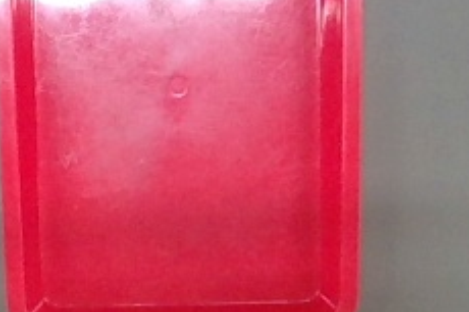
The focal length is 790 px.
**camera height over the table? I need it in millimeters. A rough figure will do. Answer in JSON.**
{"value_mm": 604}

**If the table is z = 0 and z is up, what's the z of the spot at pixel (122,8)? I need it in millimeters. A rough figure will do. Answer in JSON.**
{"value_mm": 0}

